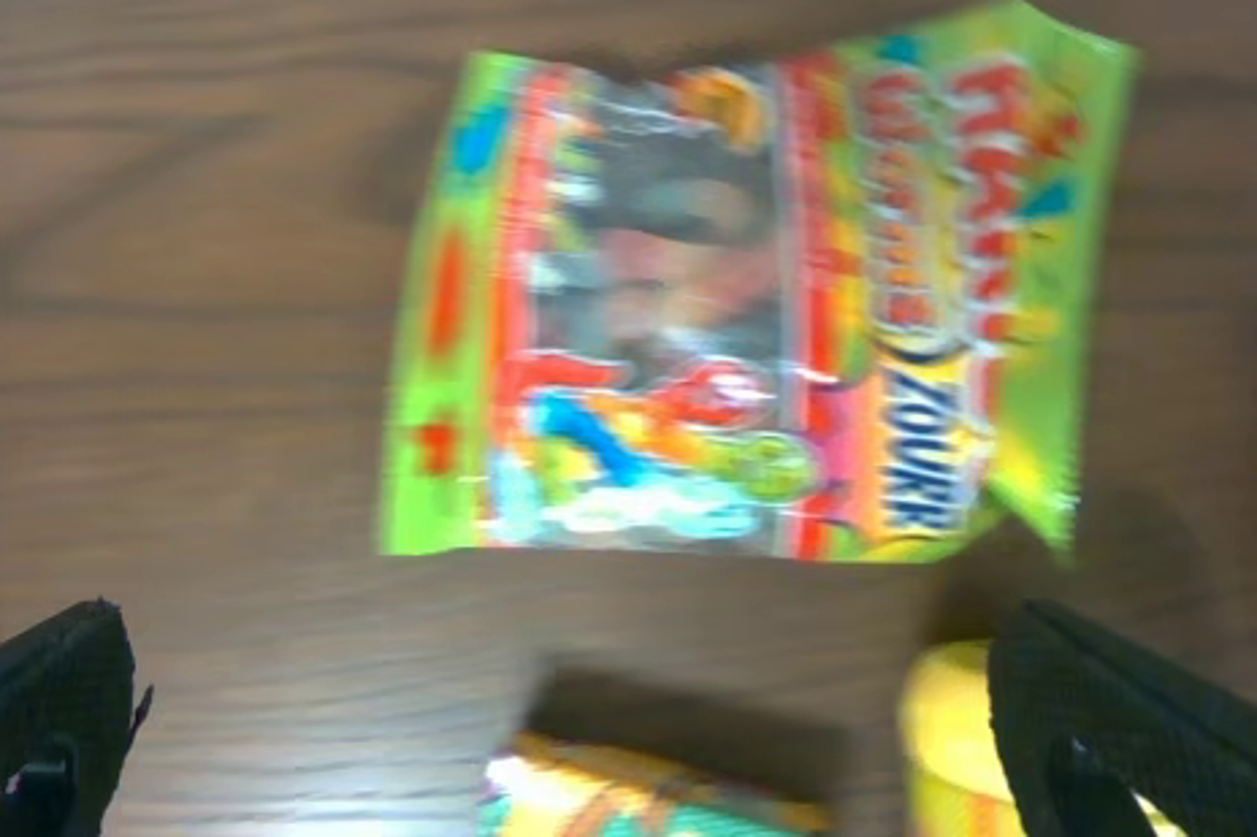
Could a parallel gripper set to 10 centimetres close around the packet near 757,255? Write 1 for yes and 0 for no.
0
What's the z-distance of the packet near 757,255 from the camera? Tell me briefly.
The distance between the lens and the packet near 757,255 is 21.5 centimetres.
